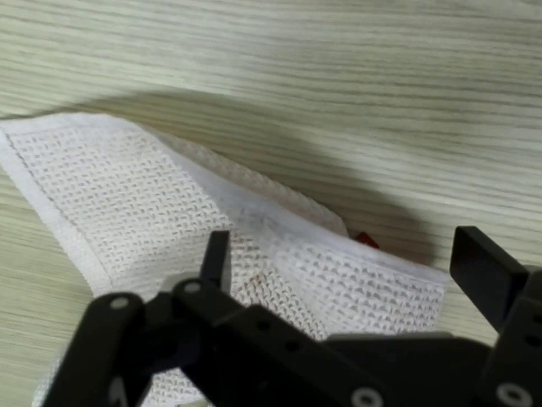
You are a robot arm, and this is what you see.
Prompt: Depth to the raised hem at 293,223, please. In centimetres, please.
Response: 17.0 centimetres.

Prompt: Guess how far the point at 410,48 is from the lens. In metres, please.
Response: 0.163 metres.

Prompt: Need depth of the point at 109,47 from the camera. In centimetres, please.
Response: 17.6 centimetres.

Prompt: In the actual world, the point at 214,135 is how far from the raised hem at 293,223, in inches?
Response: 2.3 inches.

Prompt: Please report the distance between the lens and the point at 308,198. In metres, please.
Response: 0.194 metres.

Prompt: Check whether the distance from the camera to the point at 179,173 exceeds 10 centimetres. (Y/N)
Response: Y.

